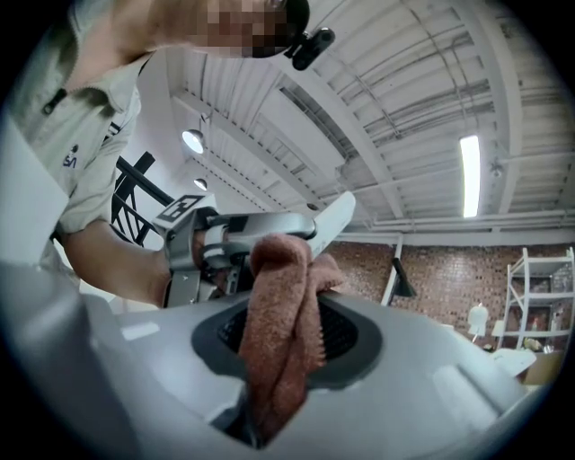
| the soft cloth at column 284, row 305 observed depth | 0.07 m |
| the surface at column 371, row 298 distance from lens | 2.27 m |
| farther target (the surface at column 325, row 185, the surface at column 318, row 160) | The surface at column 325, row 185 |
| farther from viewpoint the surface at column 367, row 216 vs the surface at column 224, row 177 | The surface at column 224, row 177 |
| the surface at column 342, row 123 camera distance | 1.41 m |
| the surface at column 387, row 149 depth from viewpoint | 1.59 m |
